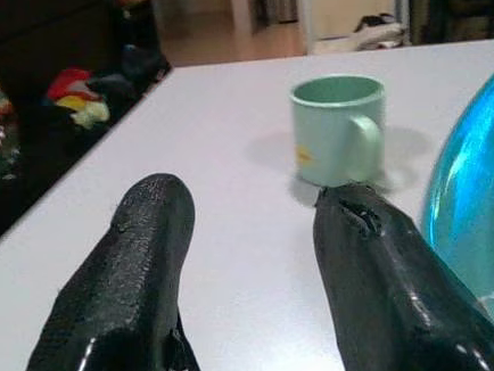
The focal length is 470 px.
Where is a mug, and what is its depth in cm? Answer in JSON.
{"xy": [337, 108], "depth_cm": 37.8}
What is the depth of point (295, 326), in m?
0.279
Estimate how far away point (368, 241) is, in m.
0.072
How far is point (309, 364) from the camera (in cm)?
25.3
